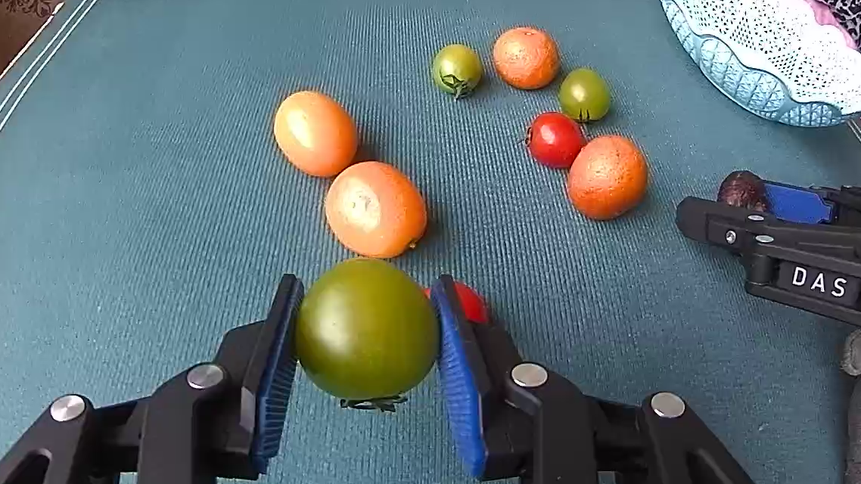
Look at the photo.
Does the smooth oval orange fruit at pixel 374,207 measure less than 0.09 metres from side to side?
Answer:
Yes.
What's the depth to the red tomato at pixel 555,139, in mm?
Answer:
214 millimetres.
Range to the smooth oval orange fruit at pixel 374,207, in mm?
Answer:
181 millimetres.
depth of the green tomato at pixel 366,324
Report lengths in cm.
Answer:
10 centimetres.
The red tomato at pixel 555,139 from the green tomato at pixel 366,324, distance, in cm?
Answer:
16 centimetres.
